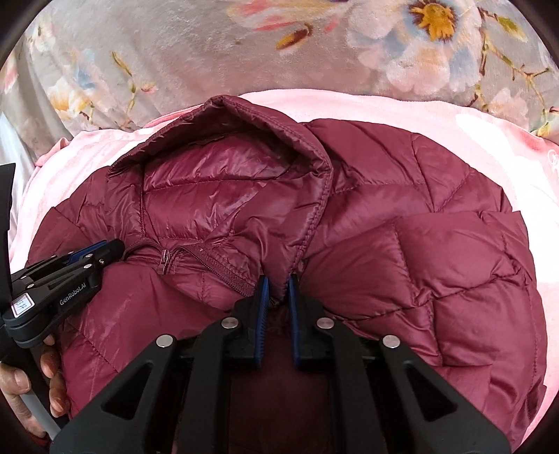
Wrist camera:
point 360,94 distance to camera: 10.3 in
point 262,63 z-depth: 9.0 in
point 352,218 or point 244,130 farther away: Point 244,130
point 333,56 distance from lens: 8.2 in
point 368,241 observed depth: 3.9 in
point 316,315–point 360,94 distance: 12.4 in
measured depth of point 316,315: 3.2 in
